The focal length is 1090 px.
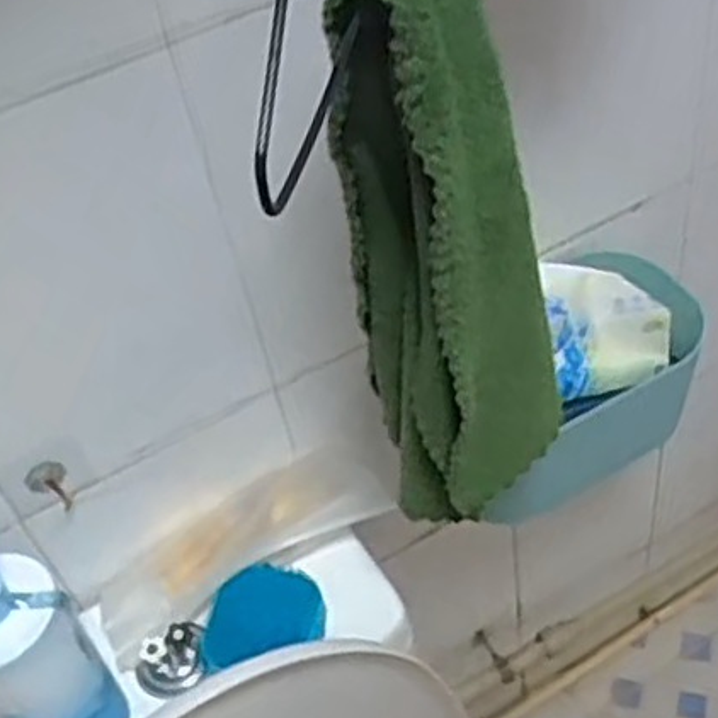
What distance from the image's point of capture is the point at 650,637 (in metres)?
1.594

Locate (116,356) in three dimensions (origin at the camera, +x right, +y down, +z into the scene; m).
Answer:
(-0.172, -0.002, 0.790)

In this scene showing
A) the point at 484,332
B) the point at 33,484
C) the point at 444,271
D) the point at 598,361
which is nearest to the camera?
the point at 444,271

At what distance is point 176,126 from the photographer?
65.1 cm

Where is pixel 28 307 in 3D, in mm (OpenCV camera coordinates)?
(-220, -35, 745)

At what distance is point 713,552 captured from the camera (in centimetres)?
154.3

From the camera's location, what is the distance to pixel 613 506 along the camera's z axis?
1451mm

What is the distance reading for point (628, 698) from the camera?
5.131 ft

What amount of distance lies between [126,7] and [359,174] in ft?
0.577

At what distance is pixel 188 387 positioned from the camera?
0.815 m

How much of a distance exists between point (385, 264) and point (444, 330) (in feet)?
0.173

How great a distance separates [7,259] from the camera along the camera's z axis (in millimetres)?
710

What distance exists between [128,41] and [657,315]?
0.492m

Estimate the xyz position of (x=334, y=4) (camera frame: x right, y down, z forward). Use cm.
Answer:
(-0.9, -13.3, 41.0)

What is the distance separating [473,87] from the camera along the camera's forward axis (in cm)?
47.5

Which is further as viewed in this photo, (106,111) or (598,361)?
(598,361)

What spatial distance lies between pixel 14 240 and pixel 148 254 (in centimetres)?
8.4

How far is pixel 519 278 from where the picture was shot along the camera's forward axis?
57.6cm

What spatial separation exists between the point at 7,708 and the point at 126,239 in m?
0.301

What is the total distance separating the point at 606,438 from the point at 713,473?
632 mm

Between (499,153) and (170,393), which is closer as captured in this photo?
(499,153)

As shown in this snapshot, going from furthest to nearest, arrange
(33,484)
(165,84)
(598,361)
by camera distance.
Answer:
(598,361)
(33,484)
(165,84)

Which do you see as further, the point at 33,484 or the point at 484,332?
the point at 33,484
